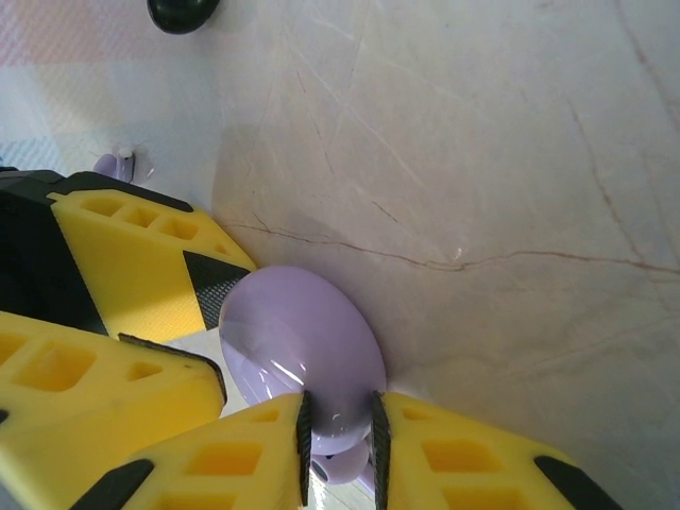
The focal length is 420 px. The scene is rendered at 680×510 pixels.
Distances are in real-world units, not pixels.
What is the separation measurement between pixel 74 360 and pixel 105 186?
0.209 feet

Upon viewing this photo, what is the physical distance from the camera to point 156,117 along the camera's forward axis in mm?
143

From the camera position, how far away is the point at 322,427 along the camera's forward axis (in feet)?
0.310

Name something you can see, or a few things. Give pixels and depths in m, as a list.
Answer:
- lilac earbud [112, 164]: 0.183 m

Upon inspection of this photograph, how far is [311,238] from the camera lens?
0.339ft

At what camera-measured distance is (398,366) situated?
3.80 inches

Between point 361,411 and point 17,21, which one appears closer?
point 361,411

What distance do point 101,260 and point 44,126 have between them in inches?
8.72

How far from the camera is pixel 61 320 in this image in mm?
123

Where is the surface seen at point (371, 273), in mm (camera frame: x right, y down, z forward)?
(8, 4, 92)

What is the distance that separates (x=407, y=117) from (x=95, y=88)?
16.4cm

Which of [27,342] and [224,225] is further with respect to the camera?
[224,225]

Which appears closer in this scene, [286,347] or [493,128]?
[493,128]

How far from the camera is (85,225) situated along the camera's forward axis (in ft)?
0.358

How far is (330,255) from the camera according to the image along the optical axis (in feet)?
0.330

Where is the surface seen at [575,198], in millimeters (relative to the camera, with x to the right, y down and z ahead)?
(33, -8, 57)

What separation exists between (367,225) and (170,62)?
0.274 ft

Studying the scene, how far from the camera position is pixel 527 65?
0.181 feet
